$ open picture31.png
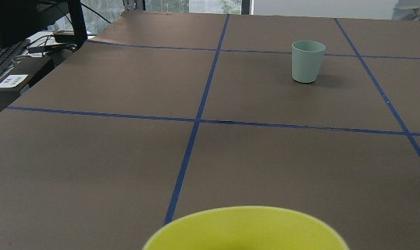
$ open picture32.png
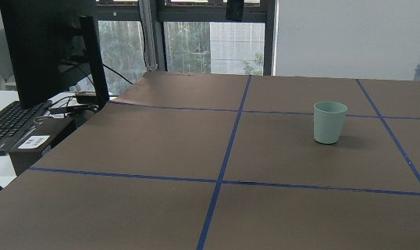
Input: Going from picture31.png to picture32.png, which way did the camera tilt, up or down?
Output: up
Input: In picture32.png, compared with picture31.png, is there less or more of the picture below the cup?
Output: less
